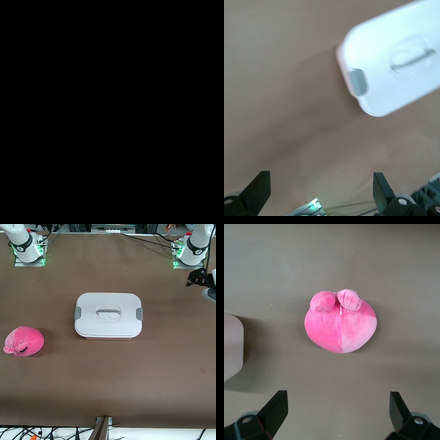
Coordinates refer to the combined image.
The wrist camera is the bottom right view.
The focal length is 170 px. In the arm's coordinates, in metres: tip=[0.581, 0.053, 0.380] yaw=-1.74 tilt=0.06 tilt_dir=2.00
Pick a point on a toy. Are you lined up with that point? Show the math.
Toy: at (341, 323)
Where the gripper would land: (351, 341)
Gap right in the picture ≈ -0.022 m
Gap up in the picture ≈ 0.045 m
Picture right, in the arm's axes = (cos(yaw), sin(yaw)) = (cos(-1.74), sin(-1.74)) = (-0.168, -0.986)
Picture up, in the arm's axes = (-sin(yaw), cos(yaw)) = (0.986, -0.168)
Move = gap right × picture right + gap up × picture up = -0.022 × (-0.168, -0.986) + 0.045 × (0.986, -0.168) = (0.048, 0.014) m
Target = tip + move = (0.581, 0.053) + (0.048, 0.014) = (0.629, 0.067) m
Length of the move = √(0.048² + 0.014²) = 0.050 m
Lined up (within 0.02 m)? 0.050 ≥ 0.02, so no
